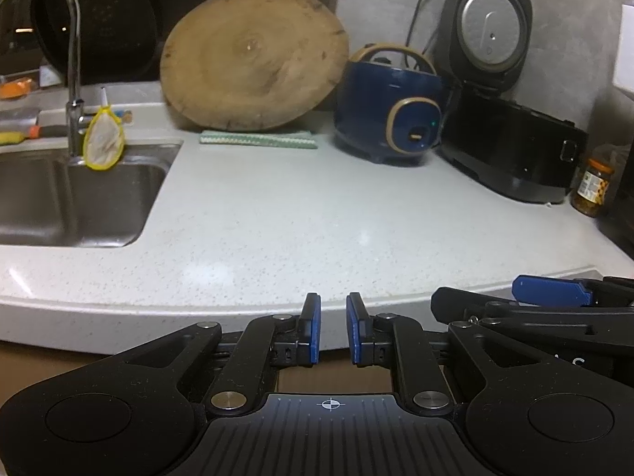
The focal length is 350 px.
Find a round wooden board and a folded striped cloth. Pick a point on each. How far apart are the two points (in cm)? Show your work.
Round wooden board: pixel (255, 61), depth ≈ 64.7 cm
Folded striped cloth: pixel (258, 139), depth ≈ 64.9 cm
Gap across the image ≈ 17.1 cm
Depth gap = 64.9 − 64.7 = 0.2 cm
Straight-line distance = √(gap across the image² + depth gap²) = √(17.1² + 0.2²) = 17.1 cm
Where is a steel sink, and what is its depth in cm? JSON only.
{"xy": [53, 194], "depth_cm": 57.6}
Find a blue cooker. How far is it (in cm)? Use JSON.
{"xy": [390, 111], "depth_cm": 57.3}
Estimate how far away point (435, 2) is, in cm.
71.1
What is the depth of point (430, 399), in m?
0.061
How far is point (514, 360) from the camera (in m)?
0.075
